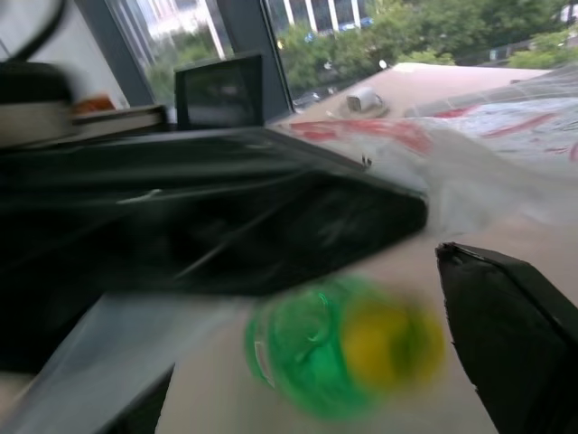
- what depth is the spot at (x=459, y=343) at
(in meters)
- 0.085 meters
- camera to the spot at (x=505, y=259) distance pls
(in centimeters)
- 7.5 centimeters
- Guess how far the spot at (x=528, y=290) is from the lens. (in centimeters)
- 6.4 centimeters
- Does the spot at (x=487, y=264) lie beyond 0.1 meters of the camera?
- Nope
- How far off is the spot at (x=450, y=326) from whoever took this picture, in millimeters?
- 90 millimeters
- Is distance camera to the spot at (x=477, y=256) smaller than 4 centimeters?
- Nope
